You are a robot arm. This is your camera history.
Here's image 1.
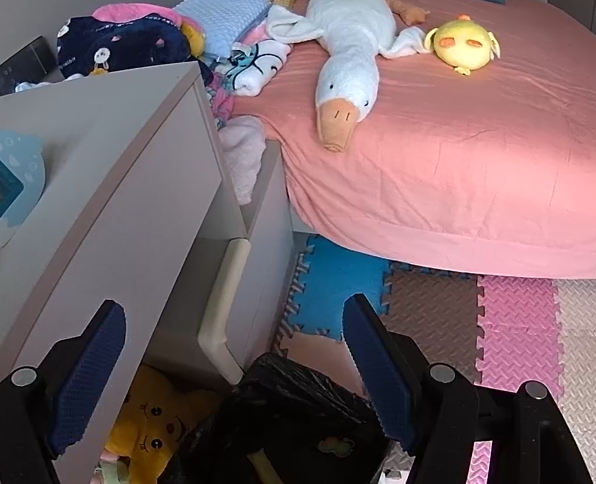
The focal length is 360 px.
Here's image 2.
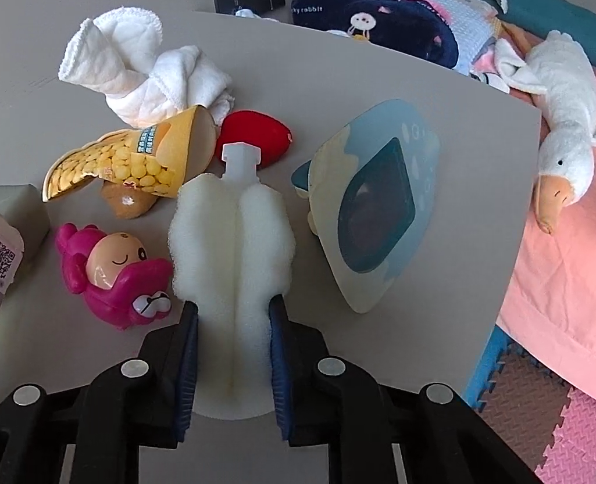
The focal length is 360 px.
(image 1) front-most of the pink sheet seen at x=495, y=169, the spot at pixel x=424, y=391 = spot at pixel x=424, y=391
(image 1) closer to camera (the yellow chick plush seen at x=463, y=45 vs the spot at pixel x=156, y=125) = spot at pixel x=156, y=125
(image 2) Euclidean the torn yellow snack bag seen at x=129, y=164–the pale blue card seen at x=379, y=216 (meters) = 0.12
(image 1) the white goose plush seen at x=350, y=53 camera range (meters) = 0.72
